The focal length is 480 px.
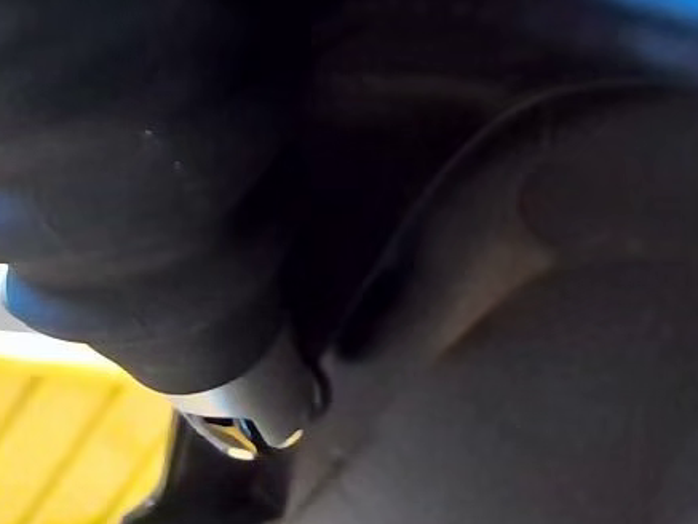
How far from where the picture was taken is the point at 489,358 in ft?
0.297

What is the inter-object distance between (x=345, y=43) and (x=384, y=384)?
0.062 meters

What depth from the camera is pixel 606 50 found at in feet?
0.239

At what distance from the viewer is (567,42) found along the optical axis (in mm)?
73

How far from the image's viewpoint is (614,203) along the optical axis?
0.269 feet

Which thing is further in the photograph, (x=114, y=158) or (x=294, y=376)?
(x=294, y=376)

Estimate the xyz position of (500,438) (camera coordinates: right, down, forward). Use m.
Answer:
(0.027, 0.031, 0.088)

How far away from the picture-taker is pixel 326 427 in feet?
0.330

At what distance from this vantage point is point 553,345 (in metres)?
0.087

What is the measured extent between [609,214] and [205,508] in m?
0.120

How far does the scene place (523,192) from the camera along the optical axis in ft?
0.276

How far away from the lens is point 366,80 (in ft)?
0.243

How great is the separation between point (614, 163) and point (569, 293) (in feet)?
0.072

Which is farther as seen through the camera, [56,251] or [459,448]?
[459,448]

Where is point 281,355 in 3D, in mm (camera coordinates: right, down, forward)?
(-13, 18, 90)

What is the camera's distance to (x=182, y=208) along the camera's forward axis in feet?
0.218

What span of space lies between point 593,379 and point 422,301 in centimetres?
3.0

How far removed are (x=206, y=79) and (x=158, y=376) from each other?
0.049m

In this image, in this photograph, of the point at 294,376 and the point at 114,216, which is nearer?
the point at 114,216

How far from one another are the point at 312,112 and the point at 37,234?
0.043m

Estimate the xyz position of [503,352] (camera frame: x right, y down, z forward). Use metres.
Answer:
(0.028, 0.016, 0.090)
